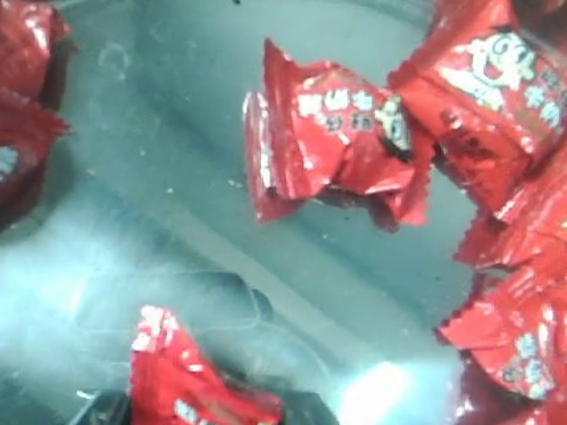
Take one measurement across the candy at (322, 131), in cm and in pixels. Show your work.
Actual span ≈ 3.6 cm
Endpoints: (246, 129), (425, 134)
Span in pixels = √((425 - 246)² + (134 - 129)²) = 179 px
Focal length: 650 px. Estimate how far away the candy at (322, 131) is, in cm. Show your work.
Distance = focal length × actual span / span in pixels = 650 × 3.6 / 179 = 13.1 cm
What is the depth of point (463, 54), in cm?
12.4
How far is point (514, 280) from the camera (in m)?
0.125
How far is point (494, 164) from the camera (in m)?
0.126
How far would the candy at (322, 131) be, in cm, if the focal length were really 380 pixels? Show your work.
Distance = focal length × actual span / span in pixels = 380 × 3.6 / 179 = 7.6 cm
